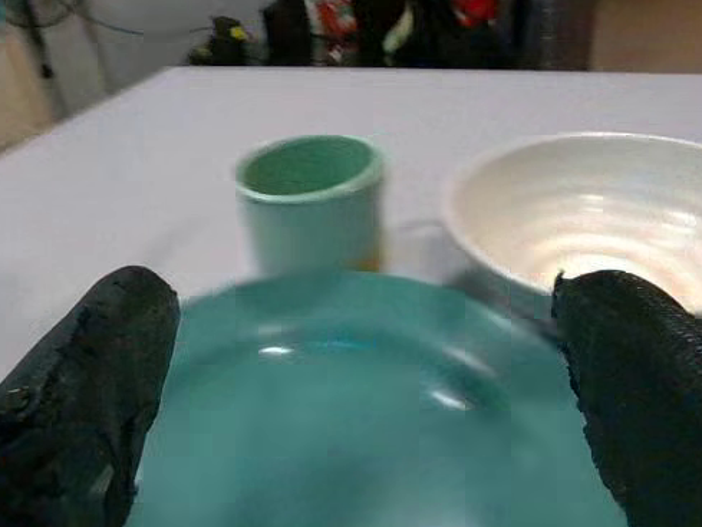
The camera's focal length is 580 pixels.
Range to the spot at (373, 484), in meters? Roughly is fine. about 0.23 m
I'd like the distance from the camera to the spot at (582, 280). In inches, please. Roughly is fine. about 4 in
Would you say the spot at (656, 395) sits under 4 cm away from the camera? no
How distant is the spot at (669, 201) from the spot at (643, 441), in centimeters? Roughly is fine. about 29 cm
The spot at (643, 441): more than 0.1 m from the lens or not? no
